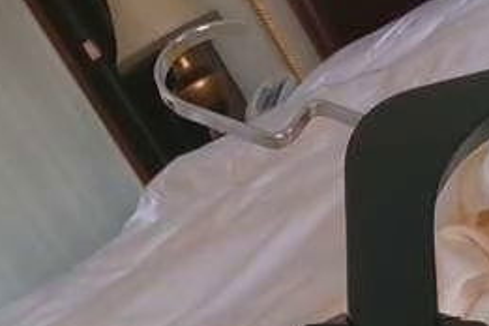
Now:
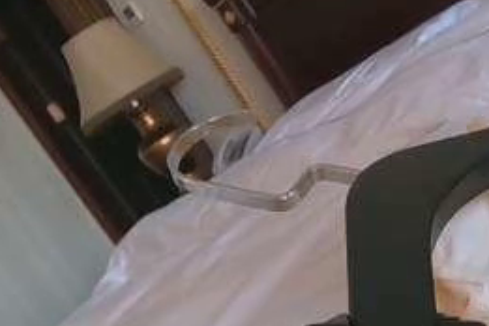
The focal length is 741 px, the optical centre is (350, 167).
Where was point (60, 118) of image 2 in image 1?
[96, 56]
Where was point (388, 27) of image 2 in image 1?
out of view
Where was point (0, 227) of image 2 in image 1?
[34, 160]
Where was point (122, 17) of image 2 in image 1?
out of view
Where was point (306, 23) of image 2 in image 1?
out of view
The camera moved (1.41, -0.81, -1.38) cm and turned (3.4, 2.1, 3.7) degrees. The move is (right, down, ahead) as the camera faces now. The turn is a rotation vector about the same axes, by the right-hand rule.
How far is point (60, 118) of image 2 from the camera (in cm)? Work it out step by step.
In image 1: (96, 56)
Lens distortion: small
Without the rotation = (96, 56) rotated by (-3.4, -2.1, -3.7) degrees = (62, 117)
Parallax in x = 62 − 60 = 2 px, too small to triangulate
Estimated depth ≈ 382.9 cm
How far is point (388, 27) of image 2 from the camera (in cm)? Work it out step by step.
In image 1: out of view, so can't triangulate
Estimated depth ≈ 221.5 cm
